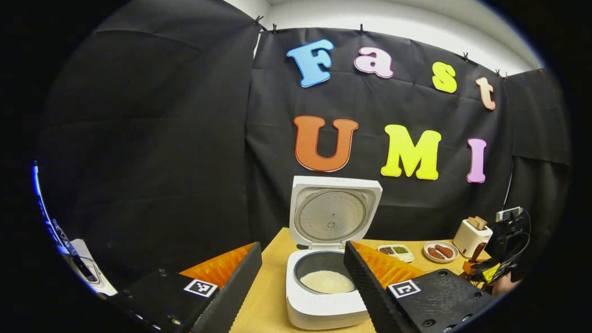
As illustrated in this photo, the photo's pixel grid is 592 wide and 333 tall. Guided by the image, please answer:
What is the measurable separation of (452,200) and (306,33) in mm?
1369

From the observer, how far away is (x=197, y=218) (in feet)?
2.156

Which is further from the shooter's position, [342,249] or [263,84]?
[263,84]

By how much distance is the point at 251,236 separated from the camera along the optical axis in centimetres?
97.6

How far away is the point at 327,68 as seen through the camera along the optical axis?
791 mm

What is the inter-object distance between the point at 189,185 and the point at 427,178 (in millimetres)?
1106

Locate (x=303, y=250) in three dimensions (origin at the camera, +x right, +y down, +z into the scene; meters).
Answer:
(0.017, 0.270, 0.459)

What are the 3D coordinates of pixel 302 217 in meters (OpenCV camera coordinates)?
(0.014, 0.148, 0.442)

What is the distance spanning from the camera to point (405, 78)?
70.3 cm

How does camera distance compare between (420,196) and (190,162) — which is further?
(420,196)

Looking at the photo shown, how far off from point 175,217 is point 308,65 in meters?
1.011

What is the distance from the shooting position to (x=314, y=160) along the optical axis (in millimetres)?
868

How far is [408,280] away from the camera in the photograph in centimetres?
6.1

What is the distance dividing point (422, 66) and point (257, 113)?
953mm

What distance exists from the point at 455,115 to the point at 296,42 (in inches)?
39.69

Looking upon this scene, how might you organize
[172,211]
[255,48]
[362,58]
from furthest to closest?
[255,48] > [362,58] > [172,211]

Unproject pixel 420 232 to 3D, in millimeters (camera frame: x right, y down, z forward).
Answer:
(695, 429, 783)

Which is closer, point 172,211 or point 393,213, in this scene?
point 172,211

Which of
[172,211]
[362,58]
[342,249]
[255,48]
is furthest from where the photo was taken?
[255,48]

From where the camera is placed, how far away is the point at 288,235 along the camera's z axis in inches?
30.03

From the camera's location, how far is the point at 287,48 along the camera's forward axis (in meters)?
0.809

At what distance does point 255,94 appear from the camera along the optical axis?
85.4 centimetres

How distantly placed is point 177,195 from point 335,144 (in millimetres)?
739
